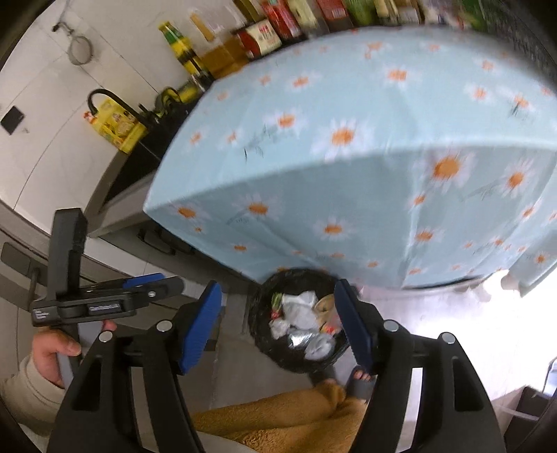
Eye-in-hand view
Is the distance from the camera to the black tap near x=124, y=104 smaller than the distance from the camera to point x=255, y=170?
Nope.
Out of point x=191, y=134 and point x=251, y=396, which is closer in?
point x=191, y=134
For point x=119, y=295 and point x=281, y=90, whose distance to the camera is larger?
point x=281, y=90
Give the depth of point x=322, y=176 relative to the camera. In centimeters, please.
18.0
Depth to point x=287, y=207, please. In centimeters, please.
23.5
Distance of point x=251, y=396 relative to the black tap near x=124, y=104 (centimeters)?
138.3
